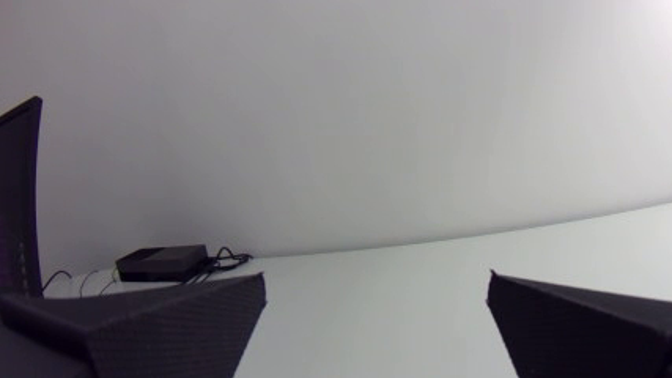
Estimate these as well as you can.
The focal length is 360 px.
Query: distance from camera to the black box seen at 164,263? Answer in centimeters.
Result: 76.3 cm
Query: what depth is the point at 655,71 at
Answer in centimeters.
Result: 59.3 cm
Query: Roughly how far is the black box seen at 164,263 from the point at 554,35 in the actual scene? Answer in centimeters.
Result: 104.0 cm
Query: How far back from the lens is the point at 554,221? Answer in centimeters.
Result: 72.2 cm
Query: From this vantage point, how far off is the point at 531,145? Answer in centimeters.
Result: 70.2 cm
